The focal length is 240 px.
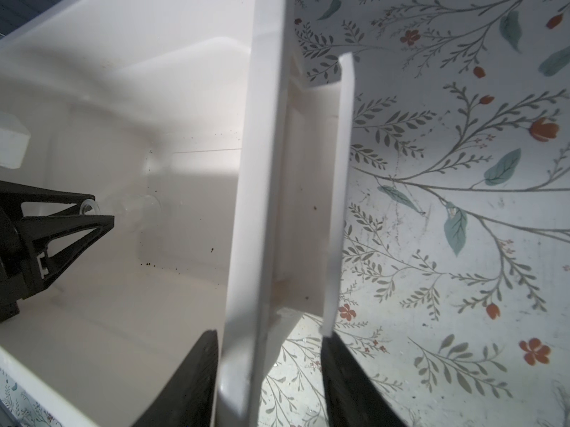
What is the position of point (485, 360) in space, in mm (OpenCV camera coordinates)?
(150, 103, 192)

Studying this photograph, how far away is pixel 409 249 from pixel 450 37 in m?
0.177

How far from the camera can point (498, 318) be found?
19.1 cm

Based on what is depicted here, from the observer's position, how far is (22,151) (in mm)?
152

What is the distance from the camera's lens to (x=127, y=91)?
0.242m

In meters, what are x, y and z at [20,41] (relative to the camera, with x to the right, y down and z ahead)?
(-0.224, -0.137, 0.184)

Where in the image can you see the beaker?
(88, 206)

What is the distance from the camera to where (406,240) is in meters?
0.218

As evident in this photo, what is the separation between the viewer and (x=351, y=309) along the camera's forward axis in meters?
0.231

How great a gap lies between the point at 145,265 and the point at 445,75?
0.408 m

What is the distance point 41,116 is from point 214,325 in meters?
0.283

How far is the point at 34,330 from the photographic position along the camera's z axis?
17.9 cm

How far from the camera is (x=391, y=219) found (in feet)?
0.733

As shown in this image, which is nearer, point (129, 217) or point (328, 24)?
point (328, 24)

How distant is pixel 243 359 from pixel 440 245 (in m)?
0.192

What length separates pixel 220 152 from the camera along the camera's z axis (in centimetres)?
30.5

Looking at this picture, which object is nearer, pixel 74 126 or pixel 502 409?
pixel 502 409

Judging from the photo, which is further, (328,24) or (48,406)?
(328,24)
